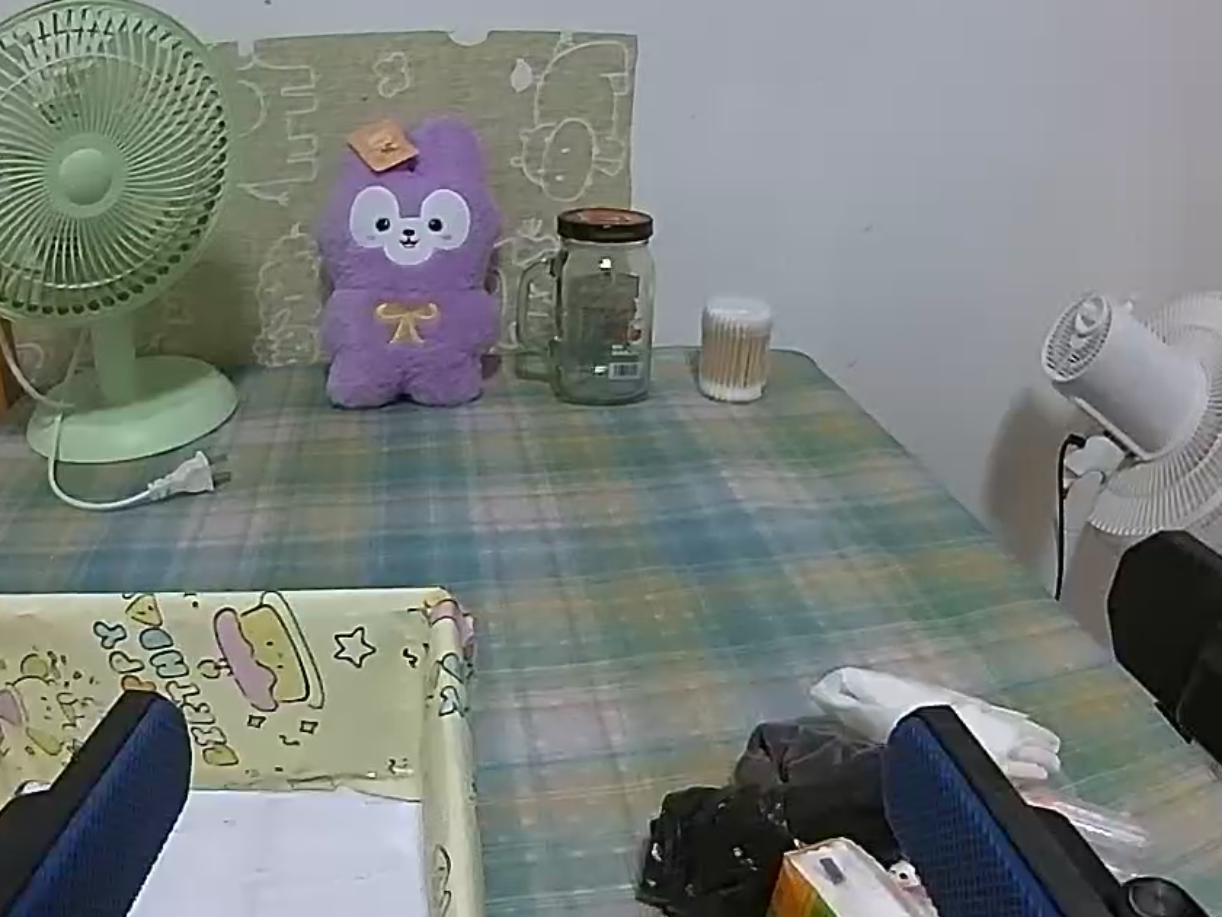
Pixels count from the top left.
1. Farther one, the yellow patterned box or the green desk fan?
green desk fan
2. How far back from the lens is the black cloth at [808, 782] in centimeters? Just the number.
25.4
3. Give the true size of the purple plush along its longest axis. I need it in centimeters. Just the number.
18.6
